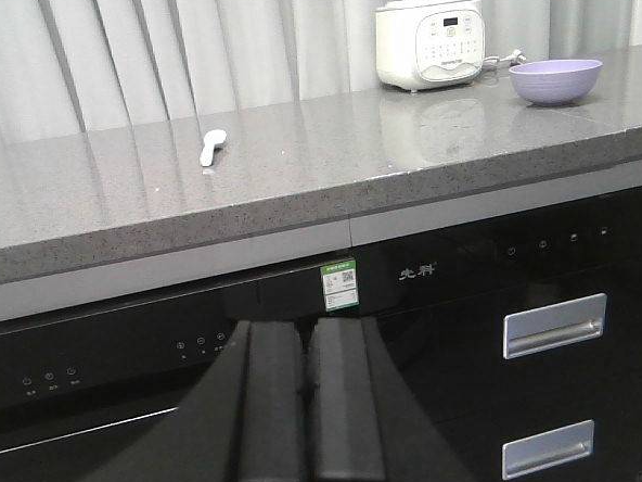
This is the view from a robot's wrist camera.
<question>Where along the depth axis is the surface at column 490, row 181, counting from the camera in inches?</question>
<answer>26.6</answer>
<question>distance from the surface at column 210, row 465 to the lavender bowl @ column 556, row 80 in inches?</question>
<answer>34.1</answer>
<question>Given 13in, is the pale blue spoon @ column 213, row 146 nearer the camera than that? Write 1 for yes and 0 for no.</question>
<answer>0</answer>
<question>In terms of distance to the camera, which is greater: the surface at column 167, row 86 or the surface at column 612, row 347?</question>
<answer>surface at column 167, row 86</answer>
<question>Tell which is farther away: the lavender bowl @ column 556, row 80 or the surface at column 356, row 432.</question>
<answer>lavender bowl @ column 556, row 80</answer>
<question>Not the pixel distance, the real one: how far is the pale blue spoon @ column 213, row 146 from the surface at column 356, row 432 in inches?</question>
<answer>30.2</answer>
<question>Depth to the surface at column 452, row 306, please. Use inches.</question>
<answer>29.5</answer>
